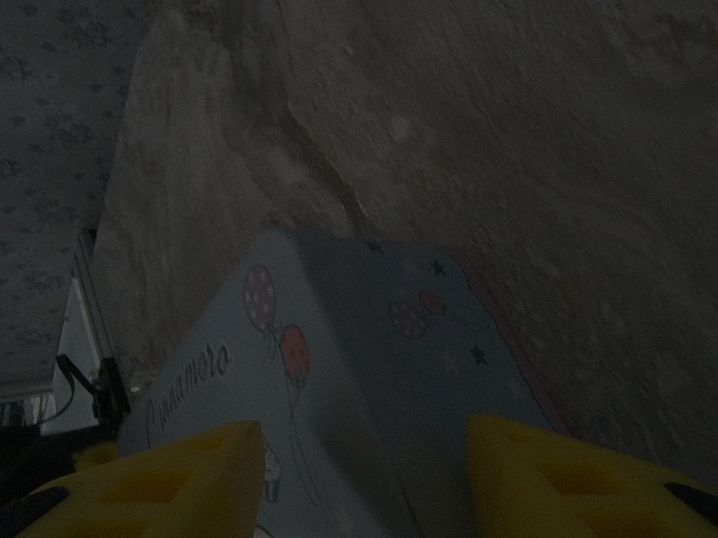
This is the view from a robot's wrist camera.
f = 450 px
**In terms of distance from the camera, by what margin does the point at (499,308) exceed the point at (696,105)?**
1.5 inches

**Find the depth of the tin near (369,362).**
3.9 inches

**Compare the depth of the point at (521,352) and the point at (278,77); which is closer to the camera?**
the point at (521,352)

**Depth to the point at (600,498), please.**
2.4 inches

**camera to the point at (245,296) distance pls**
4.9 inches

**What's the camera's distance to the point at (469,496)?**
3.6 inches

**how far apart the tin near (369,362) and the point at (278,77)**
8.0 inches

